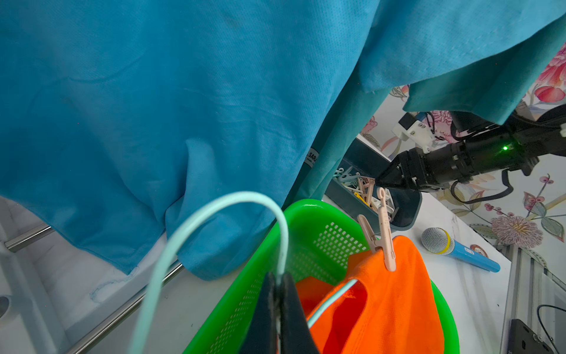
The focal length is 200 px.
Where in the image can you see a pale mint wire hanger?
(211, 211)

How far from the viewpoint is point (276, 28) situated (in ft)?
0.474

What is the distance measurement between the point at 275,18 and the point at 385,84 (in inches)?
3.93

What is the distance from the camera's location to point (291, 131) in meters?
0.199

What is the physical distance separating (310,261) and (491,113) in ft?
0.984

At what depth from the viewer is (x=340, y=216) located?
1.018ft

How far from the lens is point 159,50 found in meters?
0.170

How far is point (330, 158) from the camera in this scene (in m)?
0.276

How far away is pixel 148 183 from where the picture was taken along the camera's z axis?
256 mm

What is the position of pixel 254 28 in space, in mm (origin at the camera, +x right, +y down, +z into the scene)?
(-19, -101, 148)

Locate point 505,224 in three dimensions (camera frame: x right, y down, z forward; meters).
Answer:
(0.587, 0.125, 0.515)

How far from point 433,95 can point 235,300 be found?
305 millimetres

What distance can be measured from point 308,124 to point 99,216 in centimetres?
30.8

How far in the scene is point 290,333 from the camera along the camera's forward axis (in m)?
0.062

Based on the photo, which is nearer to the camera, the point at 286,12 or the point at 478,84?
the point at 286,12

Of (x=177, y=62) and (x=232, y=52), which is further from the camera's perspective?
(x=177, y=62)

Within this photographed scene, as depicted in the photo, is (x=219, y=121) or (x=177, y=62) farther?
(x=219, y=121)

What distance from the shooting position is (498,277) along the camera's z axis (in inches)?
17.34
